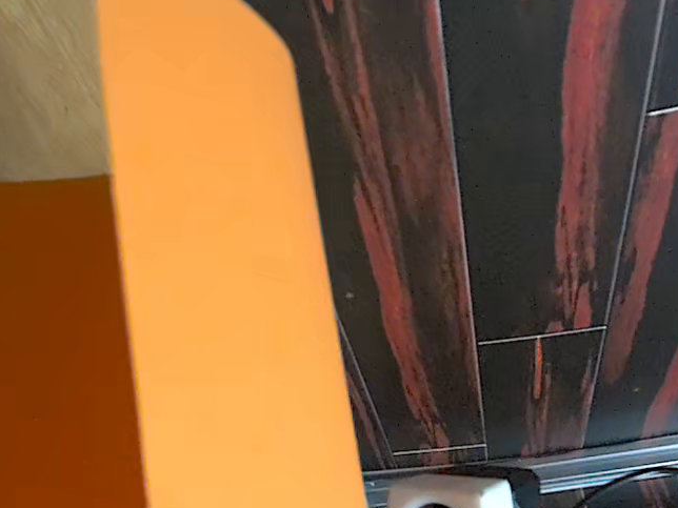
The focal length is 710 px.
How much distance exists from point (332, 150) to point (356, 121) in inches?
1.02

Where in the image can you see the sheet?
(215,293)

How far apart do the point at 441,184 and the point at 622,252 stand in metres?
0.164

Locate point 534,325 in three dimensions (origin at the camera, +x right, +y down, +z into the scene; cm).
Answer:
(16.9, 6.2, 62.3)

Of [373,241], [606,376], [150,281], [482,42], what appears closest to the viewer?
[150,281]

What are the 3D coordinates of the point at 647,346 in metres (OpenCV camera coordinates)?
(0.282, 0.084, 0.660)

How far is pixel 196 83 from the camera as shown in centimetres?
10.4

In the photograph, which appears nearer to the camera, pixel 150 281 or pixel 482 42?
pixel 150 281

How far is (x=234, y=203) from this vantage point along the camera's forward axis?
0.349 ft

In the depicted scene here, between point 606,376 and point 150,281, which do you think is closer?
point 150,281

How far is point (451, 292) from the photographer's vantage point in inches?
22.66

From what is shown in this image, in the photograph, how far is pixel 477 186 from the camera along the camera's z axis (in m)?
0.485

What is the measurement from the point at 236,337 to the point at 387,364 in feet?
1.868

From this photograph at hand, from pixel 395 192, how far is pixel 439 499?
31.8 centimetres

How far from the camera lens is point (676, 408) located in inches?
30.17

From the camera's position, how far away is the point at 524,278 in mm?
567

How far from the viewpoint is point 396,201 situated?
494 millimetres

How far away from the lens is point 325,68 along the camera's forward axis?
411mm
